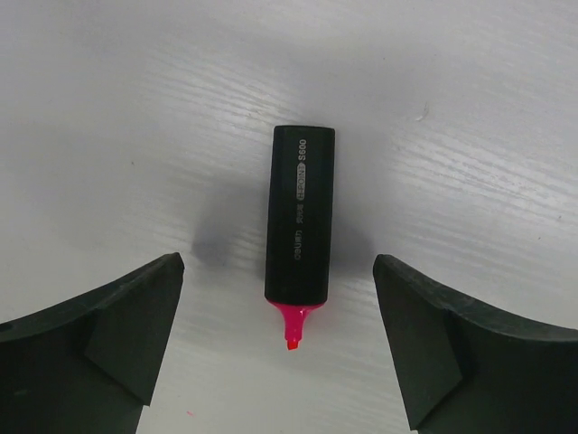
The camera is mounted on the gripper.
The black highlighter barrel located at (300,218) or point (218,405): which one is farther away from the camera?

Point (218,405) sits farther back.

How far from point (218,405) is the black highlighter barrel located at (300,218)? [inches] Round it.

approx 5in

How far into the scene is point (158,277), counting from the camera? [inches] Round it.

It's 5in away.

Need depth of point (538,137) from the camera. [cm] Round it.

It's 14cm away.

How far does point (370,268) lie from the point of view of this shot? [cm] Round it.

I'd estimate 16cm.

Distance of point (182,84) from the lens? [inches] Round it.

Around 6in.

